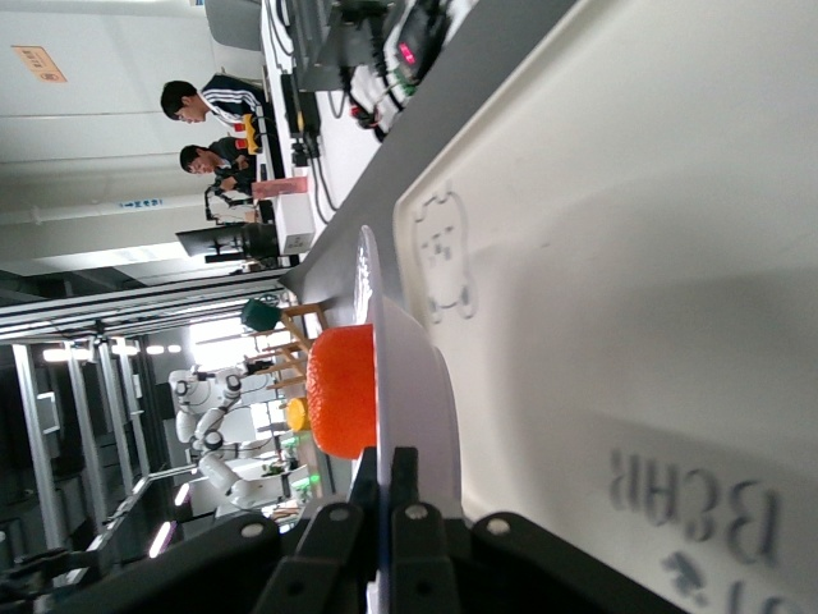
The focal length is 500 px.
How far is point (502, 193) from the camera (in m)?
0.28
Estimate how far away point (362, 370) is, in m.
0.21
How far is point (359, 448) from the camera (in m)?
0.21
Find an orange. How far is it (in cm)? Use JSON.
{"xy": [341, 354], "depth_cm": 21.6}
